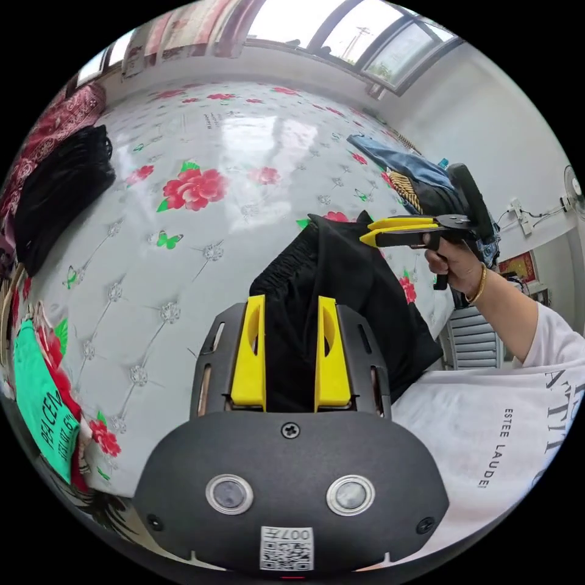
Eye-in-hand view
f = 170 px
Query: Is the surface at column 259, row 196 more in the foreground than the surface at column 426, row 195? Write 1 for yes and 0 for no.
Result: 1
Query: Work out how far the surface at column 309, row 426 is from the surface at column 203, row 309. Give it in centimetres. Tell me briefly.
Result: About 21.9 cm, straight-line.
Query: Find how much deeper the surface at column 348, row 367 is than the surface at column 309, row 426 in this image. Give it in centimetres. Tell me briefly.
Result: Around 2.6 cm, I think.
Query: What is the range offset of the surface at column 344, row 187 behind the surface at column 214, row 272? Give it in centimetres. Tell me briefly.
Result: Just about 15.5 cm.
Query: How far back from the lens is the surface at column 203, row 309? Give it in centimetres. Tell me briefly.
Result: Roughly 21.9 cm.
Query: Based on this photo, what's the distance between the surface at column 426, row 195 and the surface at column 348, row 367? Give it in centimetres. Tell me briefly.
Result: My estimate is 74.0 cm.
